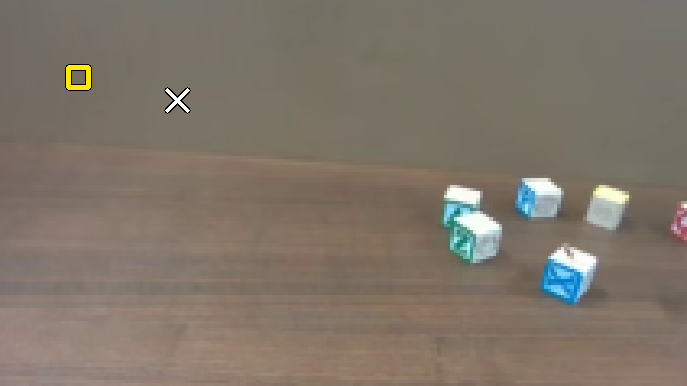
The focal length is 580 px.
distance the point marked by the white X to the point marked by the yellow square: 0.095 m.
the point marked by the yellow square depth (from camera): 0.590 m.
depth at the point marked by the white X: 0.599 m.
